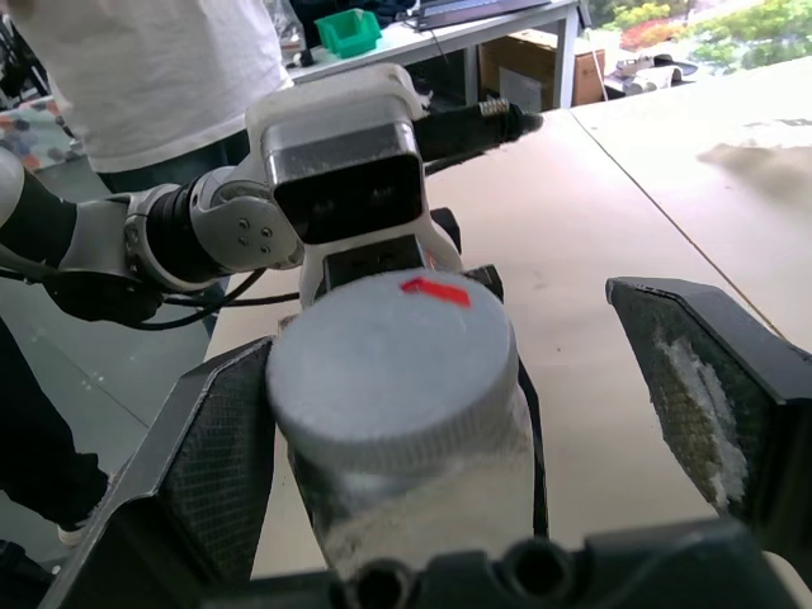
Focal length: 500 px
**Question:** 9 centimetres of clearance, enough for the grey lid?
**Answer:** Yes

**Question:** Camera distance of the white shirt in centimetres? Leave out the unit.
**Answer:** 83.2

